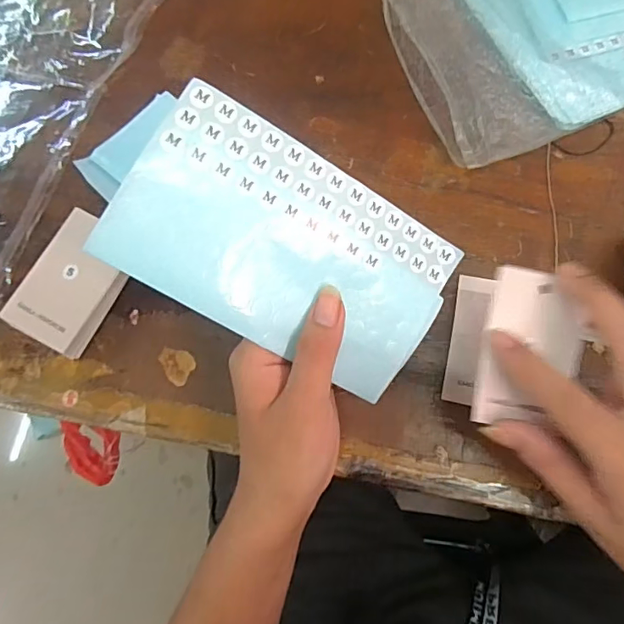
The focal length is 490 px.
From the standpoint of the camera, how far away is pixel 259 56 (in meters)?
0.369

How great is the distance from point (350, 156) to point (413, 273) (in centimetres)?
12.9

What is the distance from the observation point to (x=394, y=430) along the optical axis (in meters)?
0.303

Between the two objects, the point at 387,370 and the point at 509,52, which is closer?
the point at 387,370

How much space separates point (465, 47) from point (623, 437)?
0.859 ft

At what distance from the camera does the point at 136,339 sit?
0.334m

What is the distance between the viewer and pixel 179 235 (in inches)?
8.69

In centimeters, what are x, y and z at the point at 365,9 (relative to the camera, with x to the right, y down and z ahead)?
(4.4, -24.2, 36.1)

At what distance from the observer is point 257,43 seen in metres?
0.371

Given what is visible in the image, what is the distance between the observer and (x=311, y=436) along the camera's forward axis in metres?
0.239

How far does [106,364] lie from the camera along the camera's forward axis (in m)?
0.333

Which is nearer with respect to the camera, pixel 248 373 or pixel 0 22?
pixel 248 373

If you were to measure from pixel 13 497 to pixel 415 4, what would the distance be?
113.8 cm

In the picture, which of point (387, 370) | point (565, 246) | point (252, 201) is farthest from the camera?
point (565, 246)

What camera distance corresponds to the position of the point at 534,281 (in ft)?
0.786

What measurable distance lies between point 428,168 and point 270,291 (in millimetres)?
167

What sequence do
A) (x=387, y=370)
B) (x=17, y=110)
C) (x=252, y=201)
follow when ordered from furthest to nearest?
(x=17, y=110)
(x=387, y=370)
(x=252, y=201)

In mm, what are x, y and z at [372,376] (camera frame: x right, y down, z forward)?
(34, 32, 265)

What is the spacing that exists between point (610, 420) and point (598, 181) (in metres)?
0.184

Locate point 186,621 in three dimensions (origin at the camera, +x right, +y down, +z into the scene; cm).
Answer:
(-6.4, 16.1, 29.5)

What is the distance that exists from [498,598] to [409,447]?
218mm

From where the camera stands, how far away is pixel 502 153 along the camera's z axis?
0.314 meters
